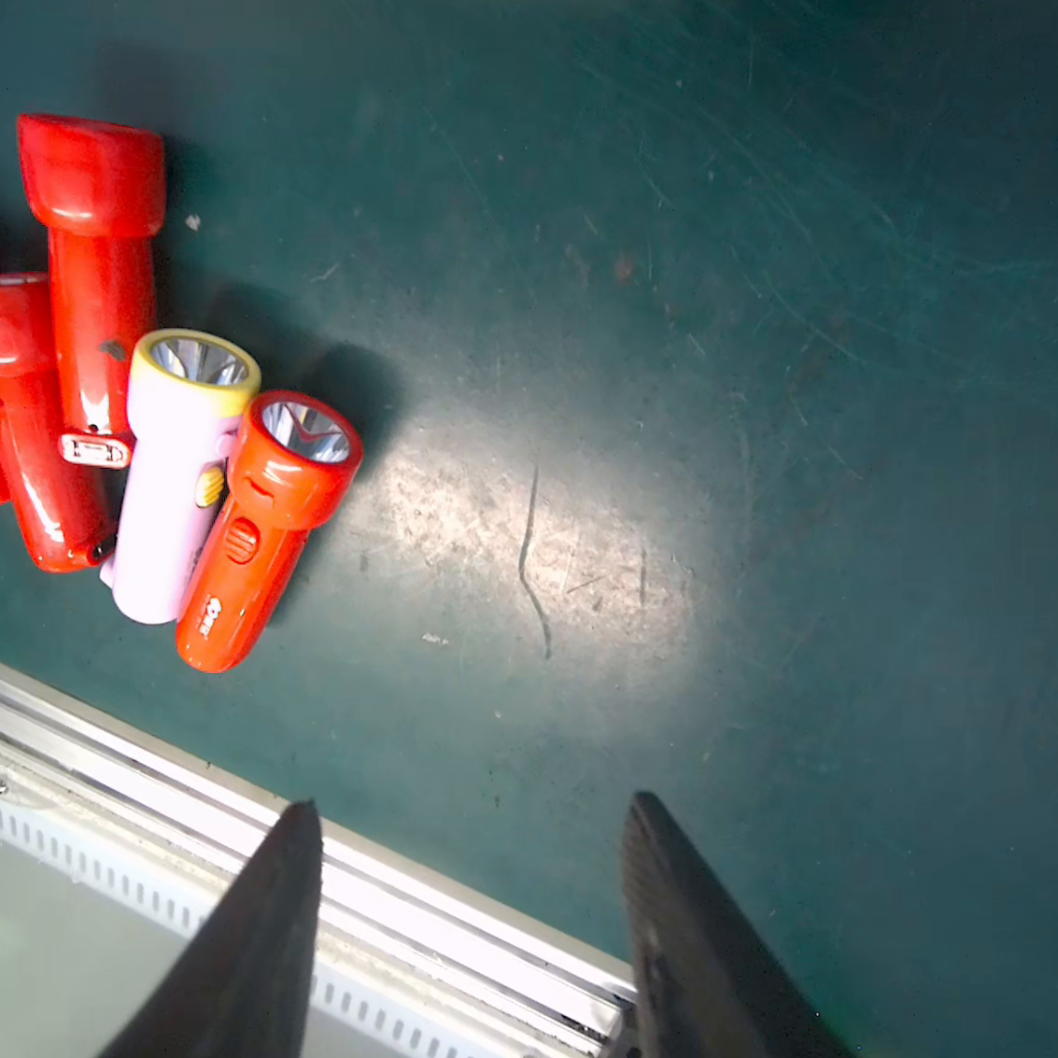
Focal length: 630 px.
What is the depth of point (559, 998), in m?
0.328
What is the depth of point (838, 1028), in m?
0.285
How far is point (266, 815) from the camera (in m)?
0.345
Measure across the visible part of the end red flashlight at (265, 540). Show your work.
Actual span ≈ 12.0 cm
Edge pixels: (218, 671), (316, 401)
Span in the image = √((316 − 218)² + (671 − 401)²) = 287 px
